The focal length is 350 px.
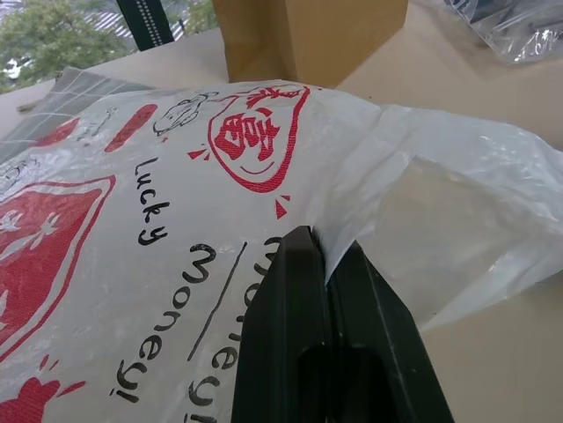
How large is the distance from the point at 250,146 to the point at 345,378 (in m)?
0.10

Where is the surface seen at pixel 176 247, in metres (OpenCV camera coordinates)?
(-0.037, 0.012, 0.121)

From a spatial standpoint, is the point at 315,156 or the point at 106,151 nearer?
the point at 315,156

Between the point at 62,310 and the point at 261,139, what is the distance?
0.10 m

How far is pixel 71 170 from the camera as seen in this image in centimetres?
17.6

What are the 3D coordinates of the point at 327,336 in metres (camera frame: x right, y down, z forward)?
(0.008, 0.021, 0.060)

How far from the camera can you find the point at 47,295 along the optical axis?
0.13 m

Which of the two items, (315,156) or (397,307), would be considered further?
(315,156)

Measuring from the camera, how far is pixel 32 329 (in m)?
0.12

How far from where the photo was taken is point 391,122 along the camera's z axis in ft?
0.43

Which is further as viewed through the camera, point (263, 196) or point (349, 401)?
point (263, 196)

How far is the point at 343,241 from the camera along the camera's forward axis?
0.08 meters

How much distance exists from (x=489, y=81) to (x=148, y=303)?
13.06 inches

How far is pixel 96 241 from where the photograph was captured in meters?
0.13

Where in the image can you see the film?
(177,203)

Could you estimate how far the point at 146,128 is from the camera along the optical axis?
178 millimetres

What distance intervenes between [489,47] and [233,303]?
1.218 ft

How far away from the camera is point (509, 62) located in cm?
31.6
